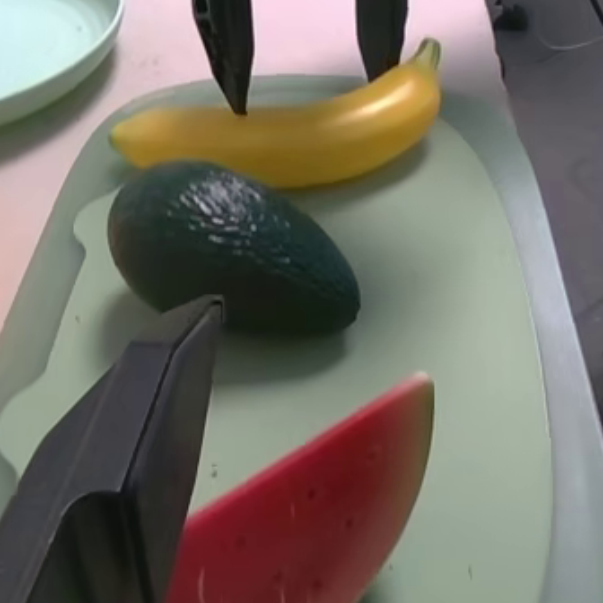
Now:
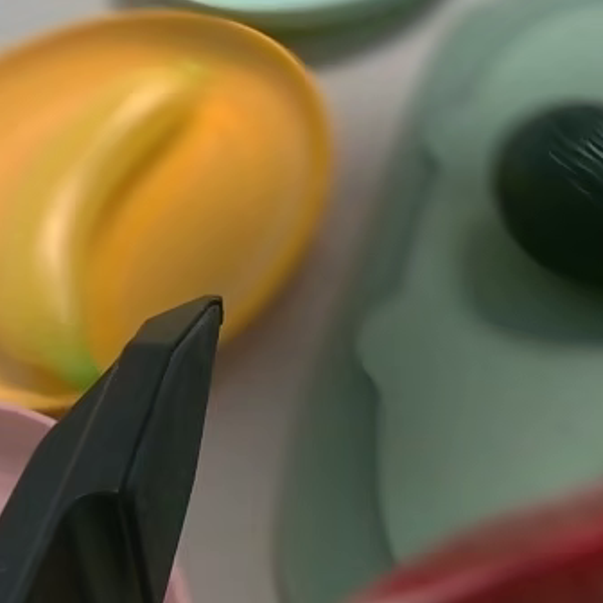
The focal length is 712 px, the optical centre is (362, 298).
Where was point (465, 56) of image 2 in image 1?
[112, 156]
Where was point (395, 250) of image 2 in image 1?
[38, 334]
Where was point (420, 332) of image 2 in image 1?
[61, 407]
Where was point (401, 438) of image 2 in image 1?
hidden
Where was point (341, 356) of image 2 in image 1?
out of view
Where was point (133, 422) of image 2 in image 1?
on the gripper
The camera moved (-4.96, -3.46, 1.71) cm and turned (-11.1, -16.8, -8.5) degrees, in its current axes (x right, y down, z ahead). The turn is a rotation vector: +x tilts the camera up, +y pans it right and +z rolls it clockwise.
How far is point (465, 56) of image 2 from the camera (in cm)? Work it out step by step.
Match in image 1: (112, 156)
Lens distortion: small
Without the rotation = (112, 156) rotated by (11.1, 16.8, 8.5) degrees = (356, -5)
Shift in x = 356 - 465 = -109 px
Pixels from centre = 356 - 362 = -6 px
Depth = (focal length · move right - pixels from centre · move ahead) / shift = (712 · (-4.96) - (-6) · 1.71) / (-109) = (-3531.52 - (-10.26)) / (-109) = -3521.26 / (-109) = 32.3 cm
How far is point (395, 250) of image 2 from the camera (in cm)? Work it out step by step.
Match in image 1: (38, 334)
Lens distortion: small
Without the rotation = (38, 334) rotated by (11.1, 16.8, 8.5) degrees = (272, 167)
Shift in x = 272 - 395 = -123 px
Pixels from centre = 272 - 362 = -90 px
Depth = (focal length · move right - pixels from centre · move ahead) / shift = (712 · (-4.96) - (-90) · 1.71) / (-123) = (-3531.52 - (-153.9)) / (-123) = -3377.62 / (-123) = 27.5 cm
